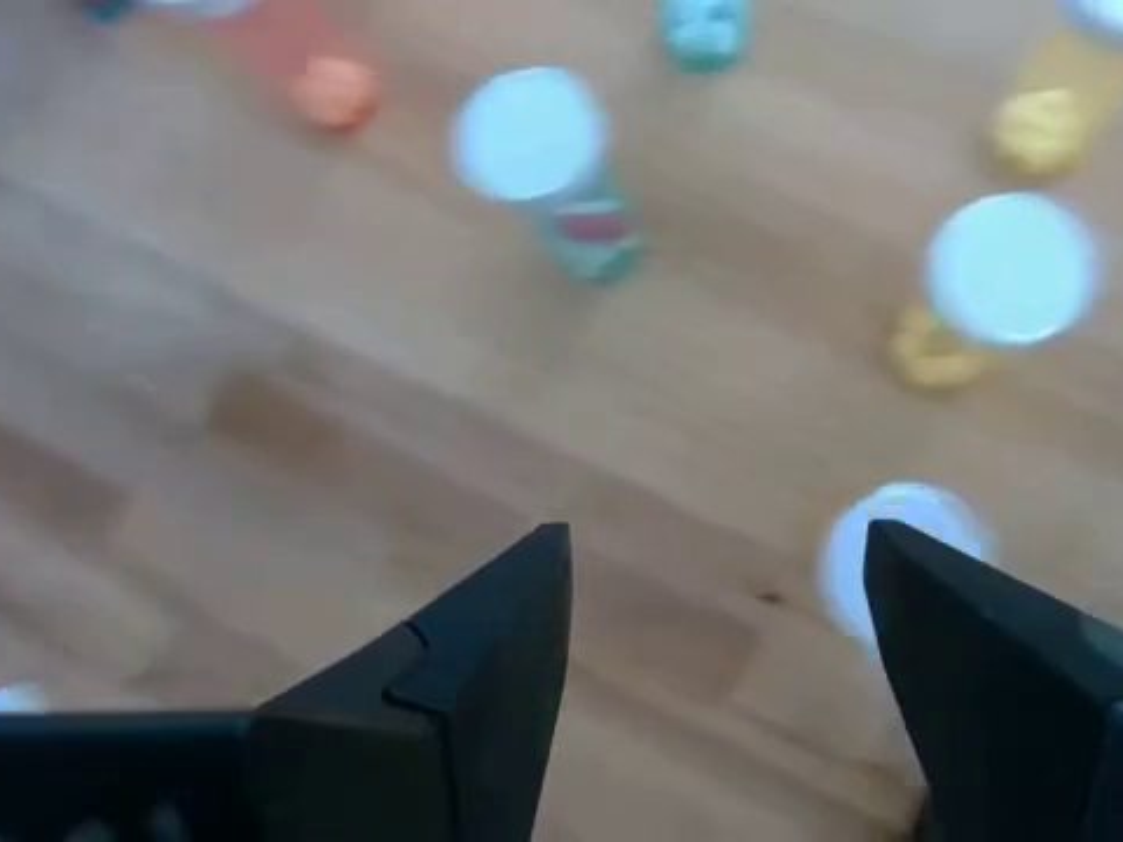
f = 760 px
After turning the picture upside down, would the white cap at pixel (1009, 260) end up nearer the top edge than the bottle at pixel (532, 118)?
yes
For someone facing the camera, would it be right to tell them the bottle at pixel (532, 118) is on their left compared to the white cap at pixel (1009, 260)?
no
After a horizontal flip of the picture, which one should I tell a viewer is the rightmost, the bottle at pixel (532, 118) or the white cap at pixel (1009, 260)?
the bottle
